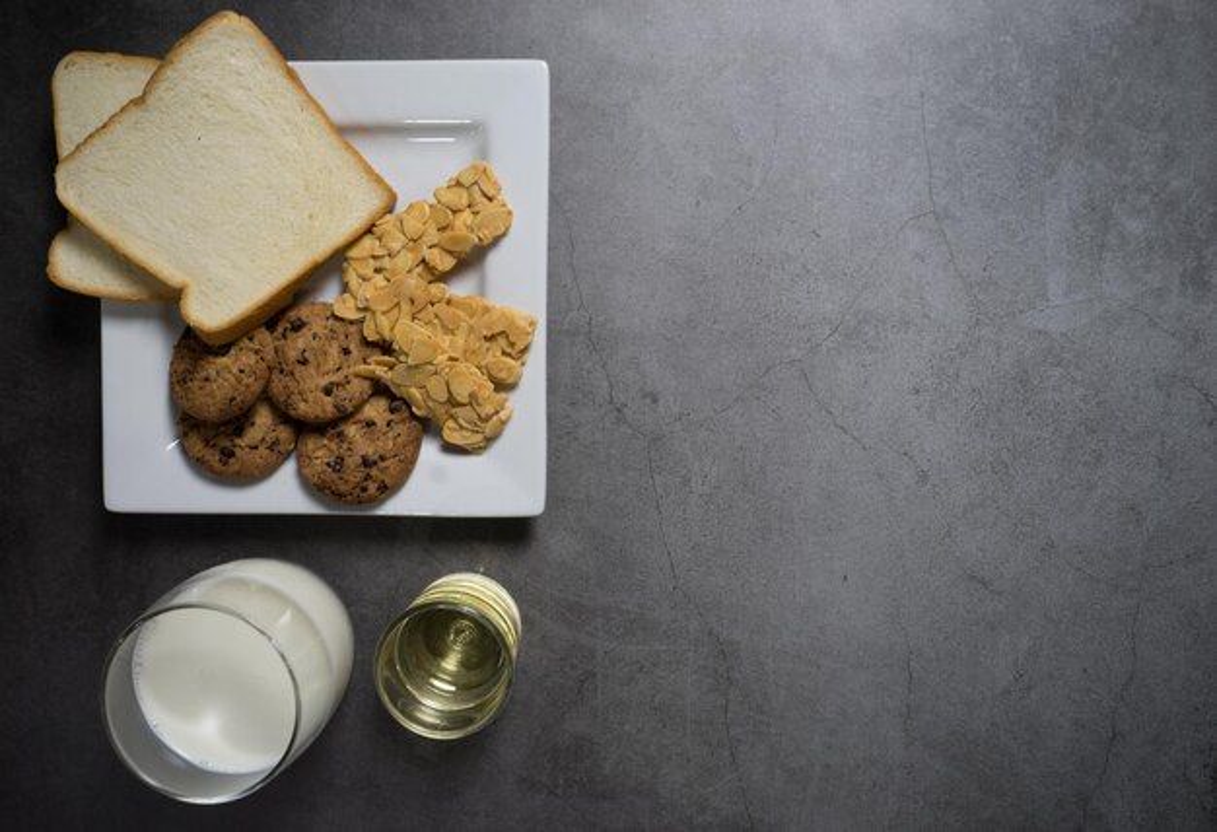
Let me know the depth of the slice of white bread located at (x=222, y=179).
0.703m
Depth reading at the glass of milk located at (x=226, y=679)?
0.666m
Depth of the white square plate located at (x=510, y=275) from the viewer?
0.716m
